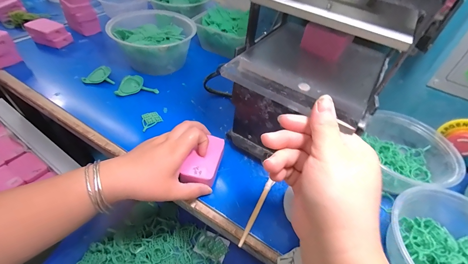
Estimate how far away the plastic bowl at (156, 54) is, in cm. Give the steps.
Opposite edges: (104, 29), (196, 29)
Physical size ≈ 19.6 cm
Size in pixels = 196 - 104 = 92 px
Focal length ≈ 230 px
Depth = focal length · physical size / size in pixels = 230 · 19.6 / 92 = 49.0 cm
